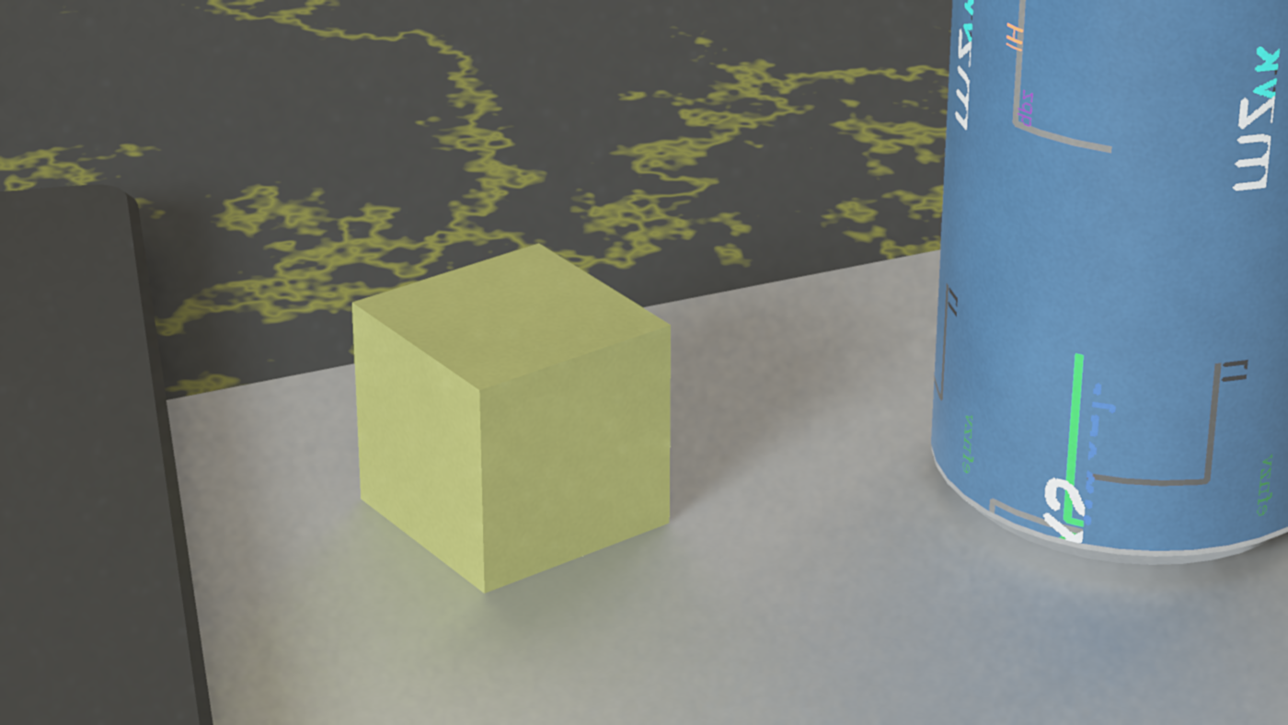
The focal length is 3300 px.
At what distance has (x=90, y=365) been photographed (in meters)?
0.55

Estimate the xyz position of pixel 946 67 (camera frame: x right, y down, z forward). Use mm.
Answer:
(64, -62, 693)

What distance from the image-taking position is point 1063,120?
48.3cm

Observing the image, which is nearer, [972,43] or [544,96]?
[972,43]

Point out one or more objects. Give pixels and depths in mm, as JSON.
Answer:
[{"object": "block", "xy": [512, 414], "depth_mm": 498}]

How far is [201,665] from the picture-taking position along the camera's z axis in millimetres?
472

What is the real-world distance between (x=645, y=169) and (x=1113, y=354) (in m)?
0.17

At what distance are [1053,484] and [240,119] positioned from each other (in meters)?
0.23

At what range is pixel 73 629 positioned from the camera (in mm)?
478

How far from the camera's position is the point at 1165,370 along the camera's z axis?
496mm

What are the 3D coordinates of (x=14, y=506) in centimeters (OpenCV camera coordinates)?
(-9.7, 2.2, 50.9)

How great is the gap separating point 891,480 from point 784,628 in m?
0.05

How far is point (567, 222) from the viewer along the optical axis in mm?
627

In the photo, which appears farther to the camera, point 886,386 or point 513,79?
point 513,79

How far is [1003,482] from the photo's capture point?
0.52 meters

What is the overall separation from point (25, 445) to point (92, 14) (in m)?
0.21

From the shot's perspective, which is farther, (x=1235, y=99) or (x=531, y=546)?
(x=531, y=546)

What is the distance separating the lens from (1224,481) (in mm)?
507
